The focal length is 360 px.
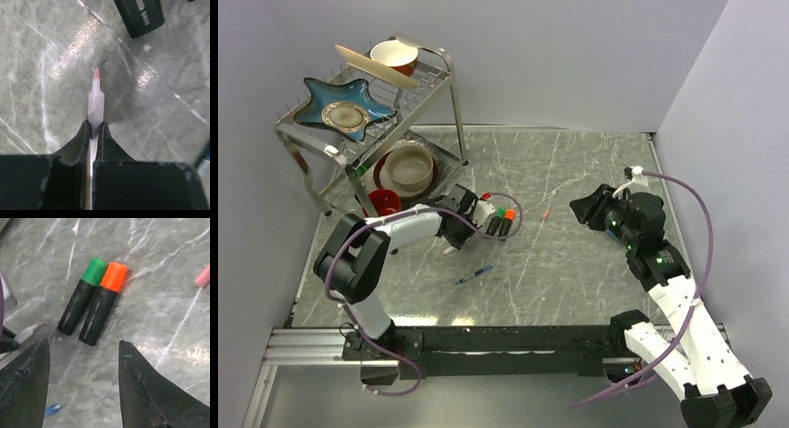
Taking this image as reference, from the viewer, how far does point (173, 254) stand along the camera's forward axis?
418 millimetres

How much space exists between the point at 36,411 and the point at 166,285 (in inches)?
12.41

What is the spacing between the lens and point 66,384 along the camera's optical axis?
45.7 centimetres

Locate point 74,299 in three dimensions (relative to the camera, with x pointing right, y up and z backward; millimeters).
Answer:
(-39, 31, -460)

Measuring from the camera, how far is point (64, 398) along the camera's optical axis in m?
0.454

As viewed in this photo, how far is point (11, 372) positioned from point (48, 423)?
372 mm

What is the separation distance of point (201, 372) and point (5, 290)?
21.5cm

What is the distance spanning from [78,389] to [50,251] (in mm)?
209

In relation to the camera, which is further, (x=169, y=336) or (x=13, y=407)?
(x=169, y=336)

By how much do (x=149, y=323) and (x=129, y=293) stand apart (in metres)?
0.049

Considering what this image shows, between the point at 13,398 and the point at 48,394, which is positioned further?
the point at 48,394

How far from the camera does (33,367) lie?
116 mm

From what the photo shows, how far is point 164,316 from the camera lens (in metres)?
0.407

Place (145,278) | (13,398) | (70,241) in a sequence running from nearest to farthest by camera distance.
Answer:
(13,398)
(145,278)
(70,241)

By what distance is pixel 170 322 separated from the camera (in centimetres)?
40.2

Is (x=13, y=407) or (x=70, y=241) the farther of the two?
(x=70, y=241)

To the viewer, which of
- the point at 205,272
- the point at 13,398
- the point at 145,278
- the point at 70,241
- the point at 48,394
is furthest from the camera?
the point at 70,241

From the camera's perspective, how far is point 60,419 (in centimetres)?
45.1

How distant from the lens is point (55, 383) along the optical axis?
0.467 metres

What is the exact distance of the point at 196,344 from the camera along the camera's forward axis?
0.380 metres

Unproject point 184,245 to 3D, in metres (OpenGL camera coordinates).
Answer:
(0.092, 0.090, -0.413)

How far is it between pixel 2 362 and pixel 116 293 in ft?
0.685

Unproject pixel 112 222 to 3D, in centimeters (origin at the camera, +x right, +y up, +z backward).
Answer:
(1.0, 13.5, -47.7)
